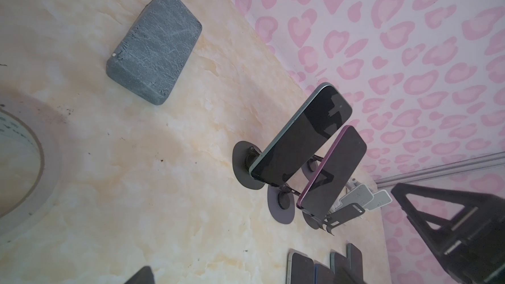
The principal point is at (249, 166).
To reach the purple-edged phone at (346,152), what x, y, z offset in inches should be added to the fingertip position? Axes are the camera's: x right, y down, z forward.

(6.6, -3.0, 8.5)

